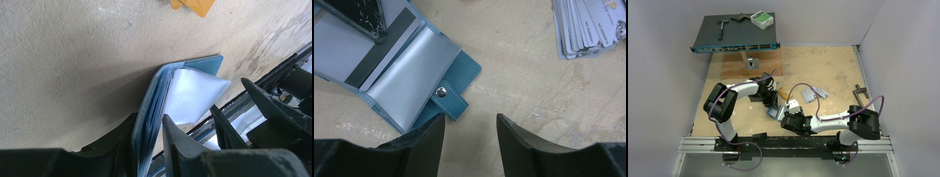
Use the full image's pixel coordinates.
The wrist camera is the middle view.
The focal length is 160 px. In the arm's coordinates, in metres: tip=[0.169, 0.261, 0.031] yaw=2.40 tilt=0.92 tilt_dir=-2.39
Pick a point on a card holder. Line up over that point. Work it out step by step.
Card holder: pixel (461, 69)
Going straight down, the gripper lands at: (469, 117)
Error right in the picture ≈ -0.008 m
Error up in the picture ≈ 0.049 m
Picture right, in the arm's axes = (cos(yaw), sin(yaw)) = (cos(2.40), sin(2.40)) = (-0.737, 0.675)
Picture up, in the arm's axes = (-sin(yaw), cos(yaw)) = (-0.675, -0.737)
Move = error right × picture right + error up × picture up = -0.008 × (-0.737, 0.675) + 0.049 × (-0.675, -0.737) = (-0.027, -0.042) m
Target = tip + move = (0.169, 0.261) + (-0.027, -0.042) = (0.142, 0.219) m
Distance to move = √((-0.027)² + (-0.042)²) = 0.050 m
Lined up to begin with (within 0.02 m)? 0.050 ≥ 0.02, so no
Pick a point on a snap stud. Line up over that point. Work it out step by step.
Snap stud: pixel (441, 92)
Going straight down, the gripper lands at: (469, 117)
Error right in the picture ≈ -0.027 m
Error up in the picture ≈ 0.024 m
Picture right, in the arm's axes = (cos(yaw), sin(yaw)) = (cos(2.40), sin(2.40)) = (-0.737, 0.675)
Picture up, in the arm's axes = (-sin(yaw), cos(yaw)) = (-0.675, -0.737)
Move = error right × picture right + error up × picture up = -0.027 × (-0.737, 0.675) + 0.024 × (-0.675, -0.737) = (0.004, -0.036) m
Target = tip + move = (0.169, 0.261) + (0.004, -0.036) = (0.173, 0.225) m
Distance to move = √(0.004² + (-0.036)²) = 0.036 m
Lined up to begin with (within 0.02 m)? 0.036 ≥ 0.02, so no
